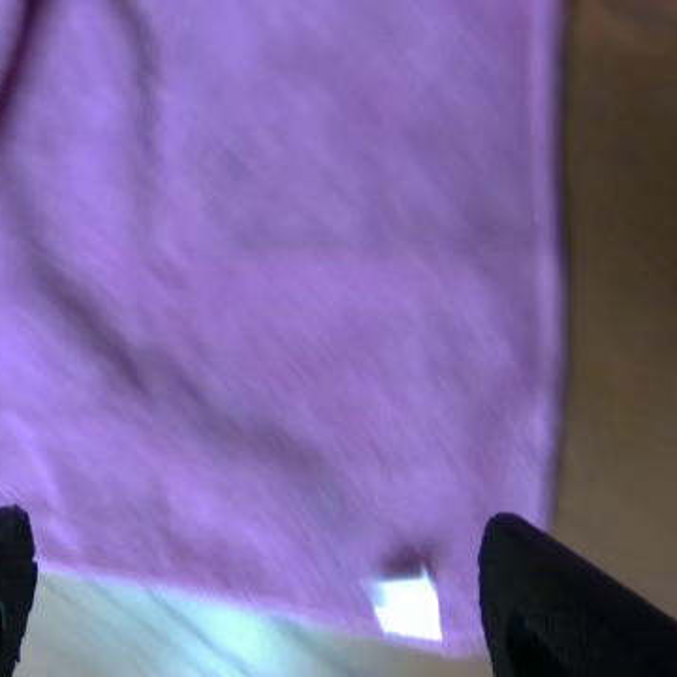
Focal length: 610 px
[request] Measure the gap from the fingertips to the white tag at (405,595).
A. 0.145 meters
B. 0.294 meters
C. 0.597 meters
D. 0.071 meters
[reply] A. 0.145 meters
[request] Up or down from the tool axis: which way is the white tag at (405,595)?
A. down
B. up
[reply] A. down
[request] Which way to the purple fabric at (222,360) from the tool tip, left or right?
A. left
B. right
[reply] A. left
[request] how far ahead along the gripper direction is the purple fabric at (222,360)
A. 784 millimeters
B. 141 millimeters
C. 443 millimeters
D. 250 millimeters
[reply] B. 141 millimeters
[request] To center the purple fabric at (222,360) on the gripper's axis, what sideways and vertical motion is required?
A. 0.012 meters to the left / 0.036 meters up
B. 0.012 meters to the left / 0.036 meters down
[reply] B. 0.012 meters to the left / 0.036 meters down
